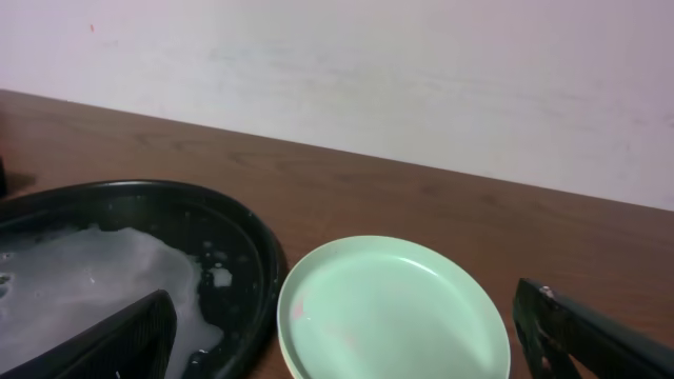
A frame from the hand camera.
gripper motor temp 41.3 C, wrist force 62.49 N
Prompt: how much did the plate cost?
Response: I can't tell the plate's price from a photo.

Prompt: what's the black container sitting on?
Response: It's sitting on a brown wood-look surface.

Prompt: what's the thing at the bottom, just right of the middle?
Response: a pale green plate

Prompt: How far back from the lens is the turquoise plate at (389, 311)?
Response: 30.5 centimeters

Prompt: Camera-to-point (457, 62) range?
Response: 52.9 centimeters

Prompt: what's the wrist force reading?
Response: The wrist force reads 62.49 N.

